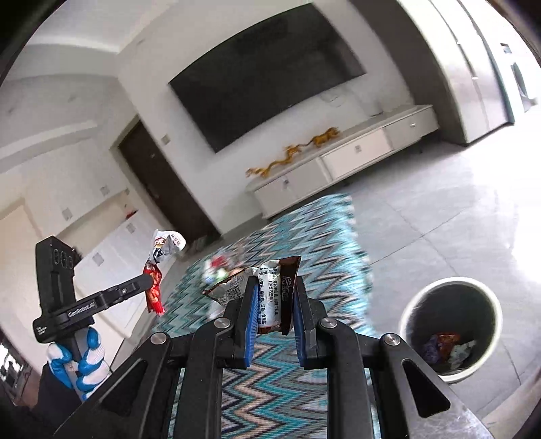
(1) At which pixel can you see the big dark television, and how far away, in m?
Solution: (266, 88), 1.43 m
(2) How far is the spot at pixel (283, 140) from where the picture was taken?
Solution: 1.67 m
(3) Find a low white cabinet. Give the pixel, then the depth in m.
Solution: (342, 162), 1.50 m
